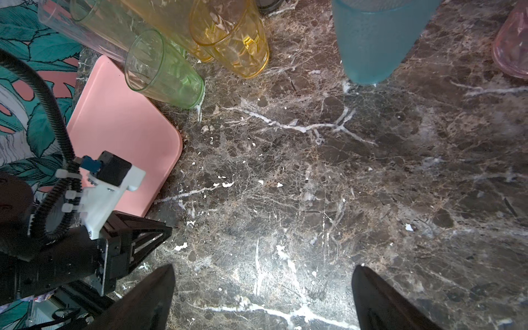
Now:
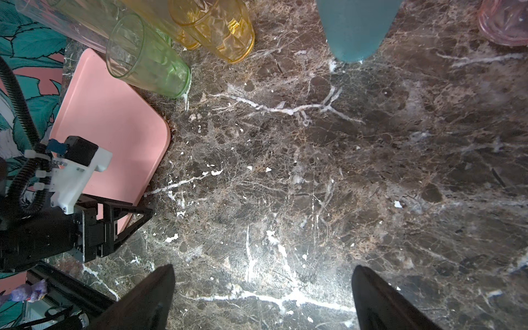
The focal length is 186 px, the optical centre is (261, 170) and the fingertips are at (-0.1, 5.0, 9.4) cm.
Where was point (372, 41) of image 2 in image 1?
[388, 68]
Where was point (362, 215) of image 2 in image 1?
[373, 235]
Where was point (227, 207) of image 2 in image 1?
[237, 219]
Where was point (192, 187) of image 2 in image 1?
[203, 198]
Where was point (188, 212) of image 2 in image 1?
[198, 222]
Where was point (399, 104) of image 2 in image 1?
[412, 128]
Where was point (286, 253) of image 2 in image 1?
[295, 269]
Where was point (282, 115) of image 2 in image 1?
[294, 132]
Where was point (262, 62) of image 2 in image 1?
[276, 79]
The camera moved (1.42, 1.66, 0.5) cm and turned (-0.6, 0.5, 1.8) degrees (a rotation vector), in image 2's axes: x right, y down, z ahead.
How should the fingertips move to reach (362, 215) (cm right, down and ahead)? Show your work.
In image 1: (373, 235)
Lens distortion: small
Corrected for the turn = (373, 235) rotated by (0.6, -0.5, -1.8) degrees = (372, 229)
Shift in y = 229 − 215 = 14 px
Pixels from centre = 229 − 170 = 59 px
Depth = (focal length × move down − pixels from centre × move ahead) / shift = (186 × 1.66 − 59 × 0.5) / 14 = (308.76 − 29.5) / 14 = 279.26 / 14 = 19.9 cm
Right of the camera ≈ 10.7 cm
Down from the camera ≈ 4.5 cm
Offset = (right, down, depth) − fingertips = (10.7, 4.5, 19.9) − (-0.1, 5.0, 9.4) = (10.8, -0.5, 10.5) cm
Between the fingers? no
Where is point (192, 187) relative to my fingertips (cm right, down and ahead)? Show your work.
In image 1: (203, 198)
Lens distortion: small, but non-square pixels can throw off triangulation
Depth by eye ≈ 30.4 cm
Right of the camera ≈ -11.3 cm
Down from the camera ≈ 2.6 cm
Offset = (right, down, depth) − fingertips = (-11.3, 2.6, 30.4) − (-0.1, 5.0, 9.4) = (-11.2, -2.4, 21.0) cm
Between the fingers? no
